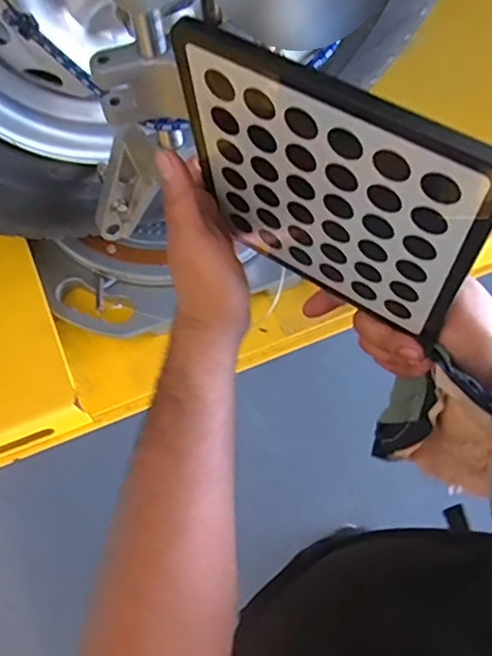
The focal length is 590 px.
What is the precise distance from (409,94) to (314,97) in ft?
2.547

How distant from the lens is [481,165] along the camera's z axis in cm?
25.0

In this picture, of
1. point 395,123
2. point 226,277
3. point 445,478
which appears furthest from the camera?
point 445,478

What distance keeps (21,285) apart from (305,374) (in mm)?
415

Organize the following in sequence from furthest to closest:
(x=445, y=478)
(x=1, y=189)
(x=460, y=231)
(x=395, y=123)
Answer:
(x=1, y=189) → (x=445, y=478) → (x=460, y=231) → (x=395, y=123)

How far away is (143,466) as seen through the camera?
346 millimetres

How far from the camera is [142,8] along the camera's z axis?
35.3cm

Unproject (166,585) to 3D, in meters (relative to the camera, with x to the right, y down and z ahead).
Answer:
(-0.044, 0.144, 0.318)

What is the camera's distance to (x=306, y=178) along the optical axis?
334mm

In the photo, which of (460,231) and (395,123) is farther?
(460,231)

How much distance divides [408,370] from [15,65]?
1.388ft

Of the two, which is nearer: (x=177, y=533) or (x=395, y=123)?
(x=395, y=123)

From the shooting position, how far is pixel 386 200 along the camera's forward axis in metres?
0.307

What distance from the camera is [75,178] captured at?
1.929ft

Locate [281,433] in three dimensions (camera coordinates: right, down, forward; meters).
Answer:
(0.057, 0.169, 0.934)

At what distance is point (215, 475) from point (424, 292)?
167 mm

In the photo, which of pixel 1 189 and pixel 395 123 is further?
pixel 1 189

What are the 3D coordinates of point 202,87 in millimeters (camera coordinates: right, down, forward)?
(-24, -129, 325)

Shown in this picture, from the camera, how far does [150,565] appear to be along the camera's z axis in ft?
1.051

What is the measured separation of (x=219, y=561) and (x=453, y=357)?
0.200 metres

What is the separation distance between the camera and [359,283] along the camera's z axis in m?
0.396

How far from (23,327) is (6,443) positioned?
13.0 centimetres

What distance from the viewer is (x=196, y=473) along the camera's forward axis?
34.9 centimetres
